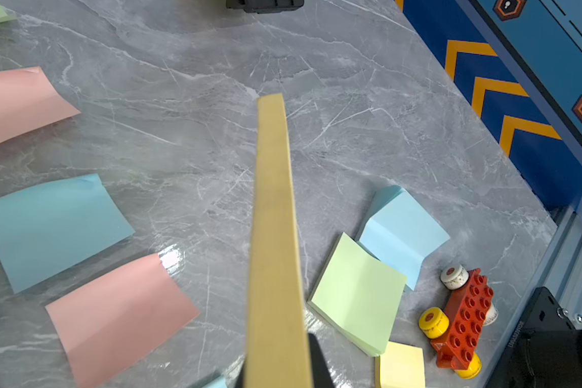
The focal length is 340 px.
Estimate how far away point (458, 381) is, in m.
0.347
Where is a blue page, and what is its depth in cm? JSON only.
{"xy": [54, 222], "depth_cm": 24.1}
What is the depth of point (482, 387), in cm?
35.7
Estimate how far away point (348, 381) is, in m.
0.298
